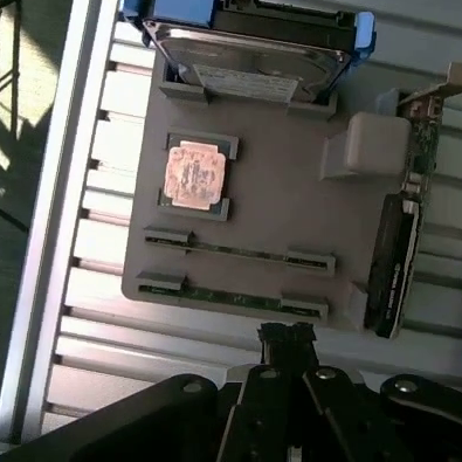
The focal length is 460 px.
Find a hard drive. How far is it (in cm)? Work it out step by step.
Location: (236, 46)
Endpoints: (132, 23), (355, 65)
Span in pixels = sqrt((355 - 132)^2 + (65 - 23)^2) = 227 px
Physical span: about 11.2 cm
Distance from the camera = focal length * physical span / span in pixels = 460 * 11.2 / 227 = 22.7 cm
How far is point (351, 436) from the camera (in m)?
0.080
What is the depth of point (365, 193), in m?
0.359
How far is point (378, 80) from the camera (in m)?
0.365
